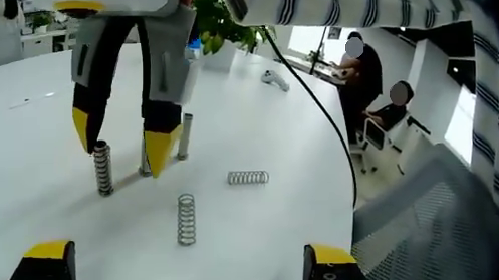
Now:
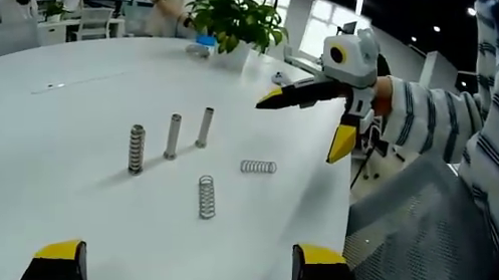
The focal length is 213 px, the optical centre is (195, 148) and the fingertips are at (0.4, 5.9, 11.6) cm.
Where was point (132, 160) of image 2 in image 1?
[100, 180]
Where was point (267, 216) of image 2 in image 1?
[260, 235]
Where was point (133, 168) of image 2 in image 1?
[102, 188]
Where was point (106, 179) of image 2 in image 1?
[75, 202]
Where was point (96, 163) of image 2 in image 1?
[66, 183]
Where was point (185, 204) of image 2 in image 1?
[161, 229]
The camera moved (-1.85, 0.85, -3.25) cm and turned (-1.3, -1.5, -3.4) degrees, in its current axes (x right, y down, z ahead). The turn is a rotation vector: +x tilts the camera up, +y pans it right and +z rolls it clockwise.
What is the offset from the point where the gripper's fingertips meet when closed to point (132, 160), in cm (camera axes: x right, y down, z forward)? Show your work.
Match in image 1: (100, 180)
Lens distortion: too large to triangulate
Depth by eye ≈ 22.1 cm
Right of the camera ≈ -6.8 cm
Down from the camera ≈ 1.2 cm
From the fingertips = (right, down, depth) − fingertips = (-6.8, 1.2, 22.1) − (0.4, 5.9, 11.6) = (-7.2, -4.7, 10.5) cm
Between the fingers? no
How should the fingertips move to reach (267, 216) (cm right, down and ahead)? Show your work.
Match in image 1: (260, 235)
Lens distortion: too large to triangulate
Depth by eye ≈ 22.0 cm
Right of the camera ≈ 8.1 cm
Down from the camera ≈ 7.6 cm
From the fingertips = (right, down, depth) − fingertips = (8.1, 7.6, 22.0) − (0.4, 5.9, 11.6) = (7.7, 1.7, 10.4) cm
Between the fingers? no
